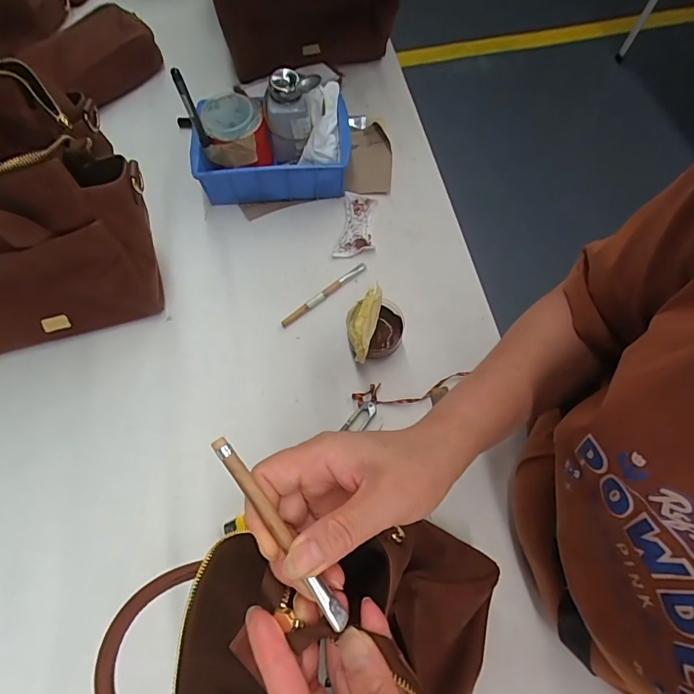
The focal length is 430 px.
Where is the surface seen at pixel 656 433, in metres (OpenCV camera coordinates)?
(0.147, 0.041, 0.203)

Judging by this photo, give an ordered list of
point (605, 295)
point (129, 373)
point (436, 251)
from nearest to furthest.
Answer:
point (605, 295) → point (129, 373) → point (436, 251)

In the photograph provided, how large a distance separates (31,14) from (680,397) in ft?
3.244

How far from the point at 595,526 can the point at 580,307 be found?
15.5 centimetres

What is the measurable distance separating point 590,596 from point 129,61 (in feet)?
3.036

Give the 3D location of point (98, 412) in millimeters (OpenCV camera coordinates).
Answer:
(-276, 72, 474)

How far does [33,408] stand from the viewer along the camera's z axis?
47.2 centimetres

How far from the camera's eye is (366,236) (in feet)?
1.845

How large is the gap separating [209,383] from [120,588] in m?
0.220

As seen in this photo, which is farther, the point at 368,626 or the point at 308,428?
the point at 308,428

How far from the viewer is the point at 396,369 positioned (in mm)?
494

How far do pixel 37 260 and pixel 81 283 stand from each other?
0.144 ft

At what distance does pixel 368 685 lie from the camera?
0.639 feet

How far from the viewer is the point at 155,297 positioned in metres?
0.508

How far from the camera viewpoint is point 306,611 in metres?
0.224

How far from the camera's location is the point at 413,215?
0.586 m

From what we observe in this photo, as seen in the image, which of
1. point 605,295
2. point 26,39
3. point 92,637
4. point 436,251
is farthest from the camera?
point 26,39

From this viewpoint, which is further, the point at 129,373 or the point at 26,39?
the point at 26,39

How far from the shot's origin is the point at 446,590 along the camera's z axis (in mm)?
318

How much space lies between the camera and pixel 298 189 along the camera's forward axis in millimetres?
570

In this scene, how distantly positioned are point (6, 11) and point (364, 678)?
0.966m

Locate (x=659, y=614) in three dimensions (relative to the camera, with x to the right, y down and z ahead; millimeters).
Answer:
(162, 139, 222)

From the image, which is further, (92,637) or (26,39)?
(26,39)
